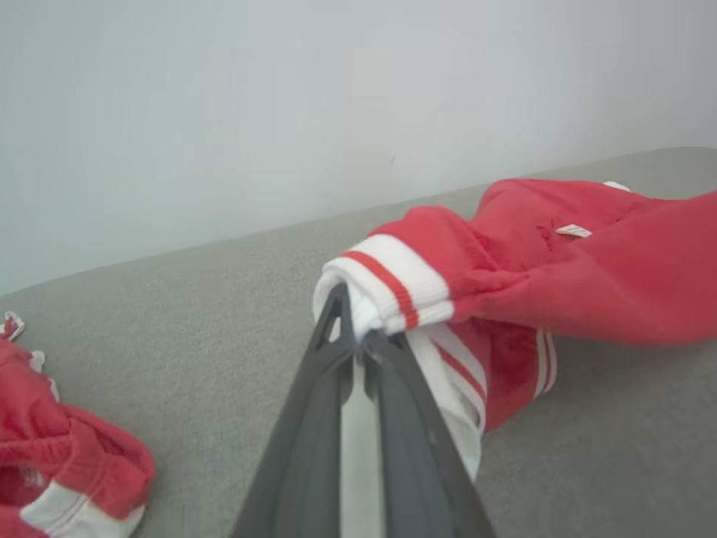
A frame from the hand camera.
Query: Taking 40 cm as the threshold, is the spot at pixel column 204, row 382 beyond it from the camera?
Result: No
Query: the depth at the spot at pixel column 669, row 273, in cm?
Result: About 18.3 cm
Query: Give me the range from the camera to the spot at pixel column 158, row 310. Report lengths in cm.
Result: About 29.7 cm
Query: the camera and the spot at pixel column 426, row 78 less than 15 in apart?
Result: No
